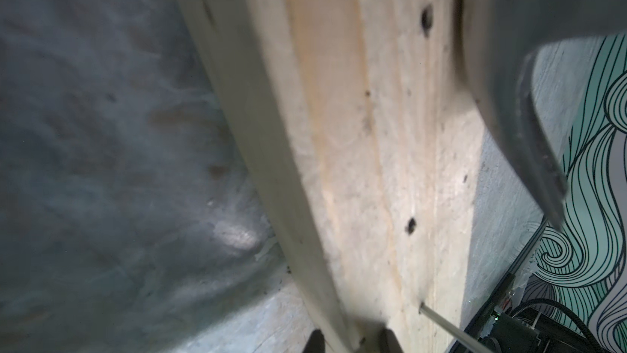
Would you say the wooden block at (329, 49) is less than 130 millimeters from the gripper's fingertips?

yes

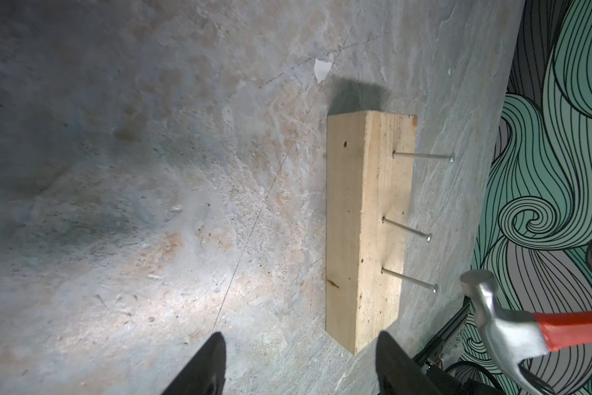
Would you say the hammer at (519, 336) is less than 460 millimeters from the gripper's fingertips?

yes

